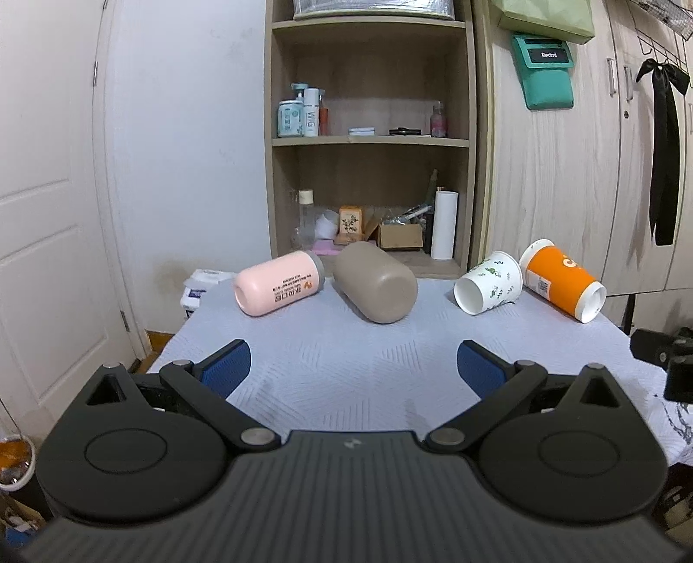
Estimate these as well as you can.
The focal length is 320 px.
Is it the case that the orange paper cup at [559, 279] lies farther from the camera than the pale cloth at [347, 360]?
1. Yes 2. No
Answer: 1
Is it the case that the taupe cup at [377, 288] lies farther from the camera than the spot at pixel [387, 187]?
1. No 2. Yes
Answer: 1
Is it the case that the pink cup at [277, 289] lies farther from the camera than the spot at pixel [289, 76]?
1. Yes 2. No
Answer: 2
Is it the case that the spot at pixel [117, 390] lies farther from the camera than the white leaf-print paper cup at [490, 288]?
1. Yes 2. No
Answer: 2
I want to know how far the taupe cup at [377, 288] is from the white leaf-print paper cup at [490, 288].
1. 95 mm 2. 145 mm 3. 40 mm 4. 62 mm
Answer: 2
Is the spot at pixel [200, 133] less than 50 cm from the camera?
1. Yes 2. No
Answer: 2
